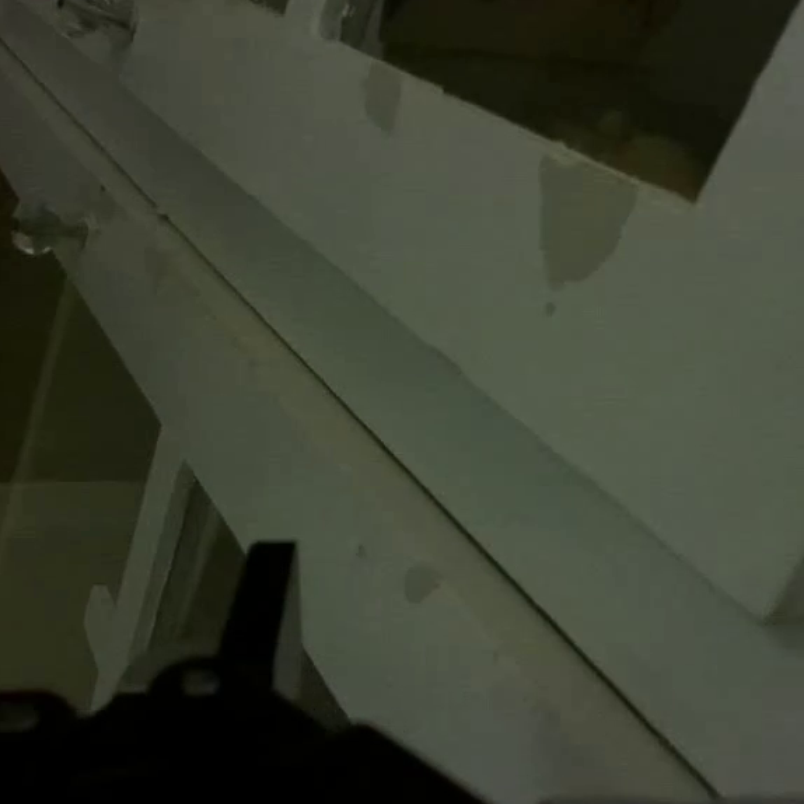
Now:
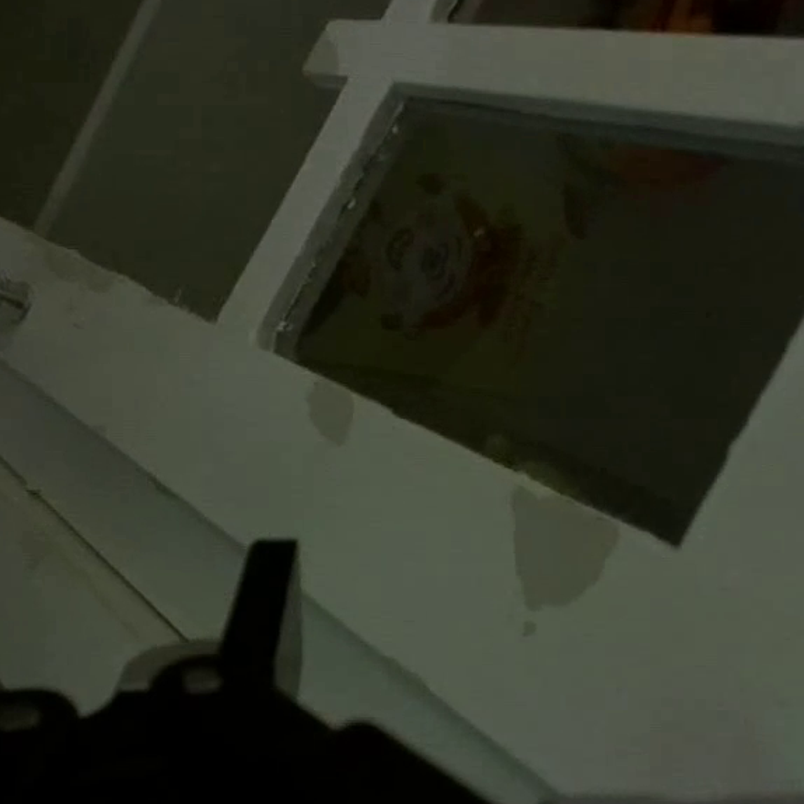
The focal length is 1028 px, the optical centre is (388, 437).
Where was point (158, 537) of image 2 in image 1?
[260, 248]
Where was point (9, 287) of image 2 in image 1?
[111, 7]
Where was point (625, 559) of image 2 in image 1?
[641, 224]
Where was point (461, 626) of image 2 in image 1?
[492, 310]
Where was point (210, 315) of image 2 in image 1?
[281, 8]
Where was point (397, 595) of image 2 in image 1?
[438, 284]
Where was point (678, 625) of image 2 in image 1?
[689, 290]
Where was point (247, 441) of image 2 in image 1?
[312, 140]
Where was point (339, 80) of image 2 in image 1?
out of view
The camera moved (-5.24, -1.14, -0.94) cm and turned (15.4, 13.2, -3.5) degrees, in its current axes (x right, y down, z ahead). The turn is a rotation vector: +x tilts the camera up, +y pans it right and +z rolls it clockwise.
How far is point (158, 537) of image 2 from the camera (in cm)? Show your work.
Match in image 1: (260, 248)
Lens distortion: small
Without the rotation = (260, 248) rotated by (-15.4, -13.2, 3.5) degrees = (14, 510)
Parallax in x = 14 - 158 = -144 px
Pixels from centre = 14 - 388 = -374 px
Depth = (focal length · move right - pixels from centre · move ahead) / parallax = (1028 · (-5.24) - (-374) · (-0.94)) / (-144) = (-5386.72 - 351.56) / (-144) = -5738.28 / (-144) = 39.8 cm
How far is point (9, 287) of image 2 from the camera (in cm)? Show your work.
Match in image 1: (111, 7)
Lens distortion: small
Without the rotation = (111, 7) rotated by (-15.4, -13.2, 3.5) degrees = (-113, 260)
Parallax in x = -113 - 9 = -122 px
Pixels from centre = -113 - 388 = -501 px
Depth = (focal length · move right - pixels from centre · move ahead) / parallax = (1028 · (-5.24) - (-501) · (-0.94)) / (-122) = (-5386.72 - 470.94) / (-122) = -5857.66 / (-122) = 48.0 cm
